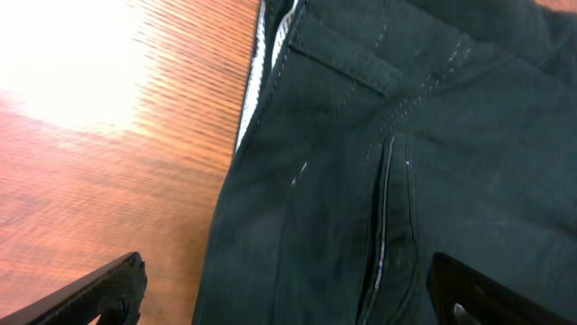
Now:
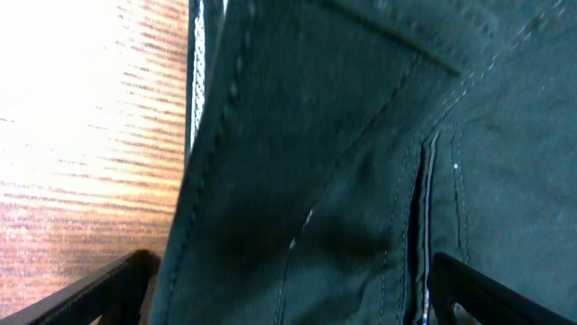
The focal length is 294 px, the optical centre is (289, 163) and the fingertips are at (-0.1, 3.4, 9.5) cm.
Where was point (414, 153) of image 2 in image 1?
[376, 148]
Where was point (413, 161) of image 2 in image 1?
[376, 153]
